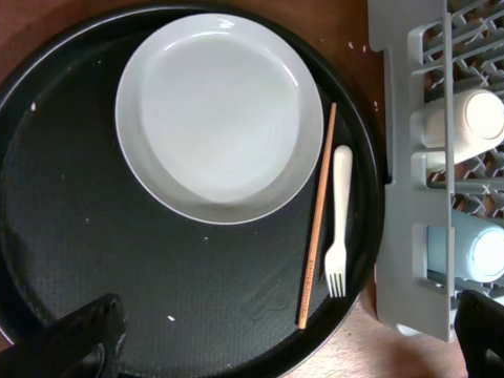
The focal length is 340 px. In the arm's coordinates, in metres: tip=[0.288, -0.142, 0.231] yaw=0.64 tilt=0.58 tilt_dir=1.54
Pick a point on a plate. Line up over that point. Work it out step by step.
Plate: pixel (219, 114)
Going straight down, the gripper lands at: (194, 221)
Error right in the image ≈ 0.022 m
Error up in the image ≈ 0.100 m
Image right, in the arm's axes = (cos(yaw), sin(yaw)) = (cos(0.64), sin(0.64)) = (0.802, 0.597)
Image up, in the arm's axes = (-sin(yaw), cos(yaw)) = (-0.597, 0.802)
Move = error right · image right + error up · image up = 0.022 · (0.802, 0.597) + 0.100 · (-0.597, 0.802) = (-0.042, 0.093) m
New position = tip + move = (0.288, -0.142) + (-0.042, 0.093) = (0.246, -0.049) m
Length of the move = √((-0.042)² + 0.093²) = 0.102 m
Lined up already (within 0.02 m)? 0.102 ≥ 0.02, so no
